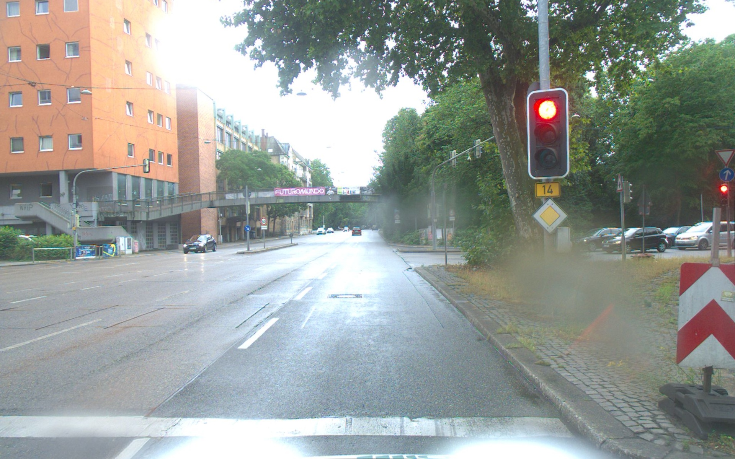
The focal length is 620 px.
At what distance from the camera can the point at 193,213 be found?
3053 inches

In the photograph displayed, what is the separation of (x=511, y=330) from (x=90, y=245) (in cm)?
5286

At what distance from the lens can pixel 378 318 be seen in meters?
10.8

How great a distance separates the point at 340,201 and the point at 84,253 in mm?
36730

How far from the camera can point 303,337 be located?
9004 millimetres

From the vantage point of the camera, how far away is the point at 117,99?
59.4 m

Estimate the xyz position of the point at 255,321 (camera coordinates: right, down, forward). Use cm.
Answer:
(-200, 155, 1051)

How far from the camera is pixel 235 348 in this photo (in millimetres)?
8007

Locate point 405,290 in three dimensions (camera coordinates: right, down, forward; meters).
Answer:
(0.78, 1.53, 15.30)

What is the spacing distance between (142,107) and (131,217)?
14418mm

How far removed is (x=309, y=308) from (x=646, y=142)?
61669mm

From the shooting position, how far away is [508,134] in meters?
22.6

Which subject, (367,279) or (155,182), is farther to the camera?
(155,182)

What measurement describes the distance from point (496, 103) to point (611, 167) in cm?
4580

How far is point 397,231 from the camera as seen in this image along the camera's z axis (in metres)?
63.2

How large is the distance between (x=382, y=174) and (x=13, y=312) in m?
60.1

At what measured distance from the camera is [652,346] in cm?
657

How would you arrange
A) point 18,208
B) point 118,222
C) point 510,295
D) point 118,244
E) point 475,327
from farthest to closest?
point 118,222
point 18,208
point 118,244
point 510,295
point 475,327

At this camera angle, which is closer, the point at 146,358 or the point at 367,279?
the point at 146,358

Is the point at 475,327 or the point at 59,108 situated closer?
the point at 475,327

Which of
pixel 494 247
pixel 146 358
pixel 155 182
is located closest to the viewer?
pixel 146 358

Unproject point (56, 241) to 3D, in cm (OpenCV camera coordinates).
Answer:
(-2326, 108, 4543)

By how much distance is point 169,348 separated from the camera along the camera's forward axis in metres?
8.12
